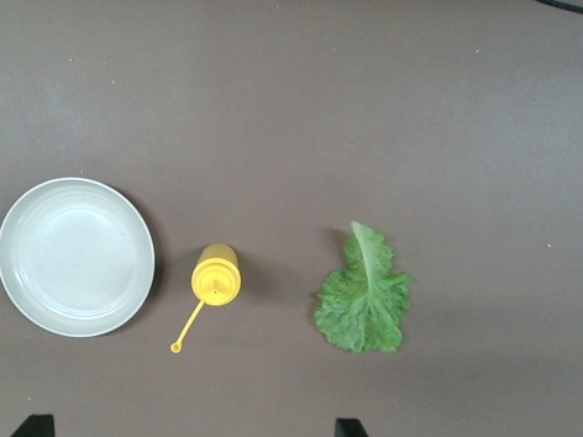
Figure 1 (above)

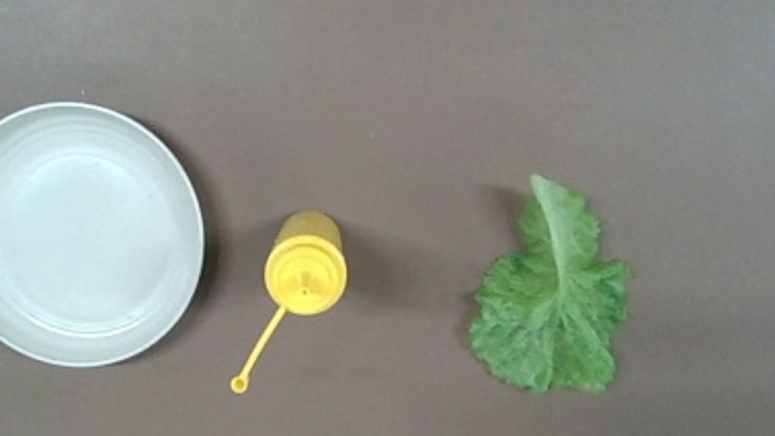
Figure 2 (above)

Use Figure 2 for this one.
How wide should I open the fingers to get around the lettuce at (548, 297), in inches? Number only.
4.2
